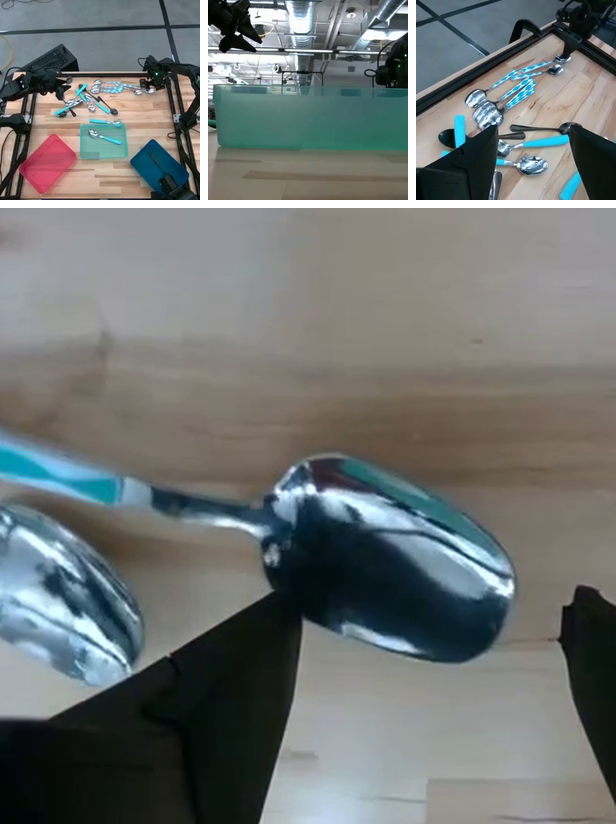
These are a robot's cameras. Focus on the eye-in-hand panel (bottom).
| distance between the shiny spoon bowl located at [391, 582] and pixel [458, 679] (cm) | 4 |
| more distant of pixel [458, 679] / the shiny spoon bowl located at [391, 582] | pixel [458, 679] |
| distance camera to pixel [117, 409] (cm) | 12 |
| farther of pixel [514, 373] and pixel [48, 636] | pixel [48, 636] |
